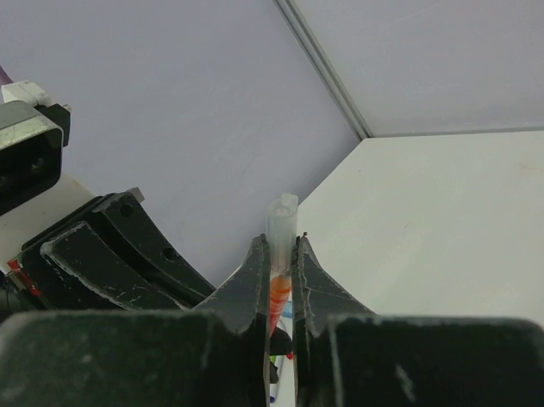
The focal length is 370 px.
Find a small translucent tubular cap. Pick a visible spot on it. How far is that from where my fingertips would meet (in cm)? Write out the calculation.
Where the fingertips would meet: pixel (282, 243), depth ≈ 15.0 cm
Small translucent tubular cap: pixel (284, 205), depth ≈ 13.2 cm
Forward = object depth - fingertip depth = 13.2 - 15.0 = -1.8 cm
Right of the fingertips ≈ 0.1 cm
Down from the fingertips ≈ -1.6 cm
Straight-line distance = √(forward² + right² + down²) = √((-1.8)² + 0.1² + (-1.6)²) = 2.4 cm
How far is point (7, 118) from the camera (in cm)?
16.0
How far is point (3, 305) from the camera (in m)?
0.244
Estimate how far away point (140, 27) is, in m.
0.710
